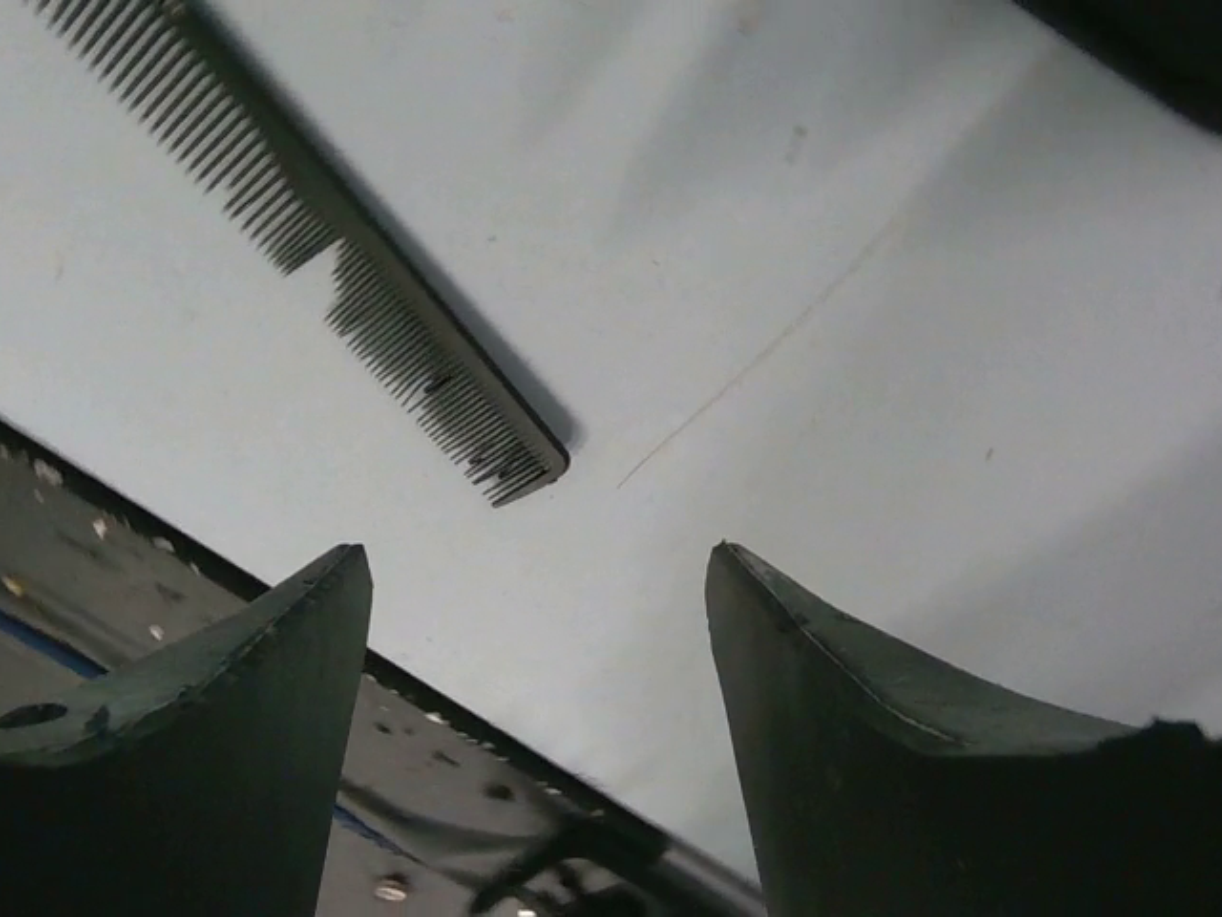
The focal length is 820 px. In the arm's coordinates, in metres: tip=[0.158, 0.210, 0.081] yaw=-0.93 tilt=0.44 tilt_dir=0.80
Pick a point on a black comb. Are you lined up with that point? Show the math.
Black comb: at (153, 46)
Going straight down, the gripper lands at: (558, 409)
Offset right in the image ≈ -0.089 m
Offset up in the image ≈ 0.084 m
Image right, in the arm's axes = (cos(yaw), sin(yaw)) = (cos(-0.93), sin(-0.93)) = (0.598, -0.802)
Image up, in the arm's axes = (-sin(yaw), cos(yaw)) = (0.802, 0.598)
Move = offset right × image right + offset up × image up = -0.089 × (0.598, -0.802) + 0.084 × (0.802, 0.598) = (0.014, 0.122) m
Goal = tip + move = (0.158, 0.210) + (0.014, 0.122) = (0.172, 0.332) m
Distance to move = √(0.014² + 0.122²) = 0.123 m
Lined up (within 0.02 m)? 0.123 ≥ 0.02, so no
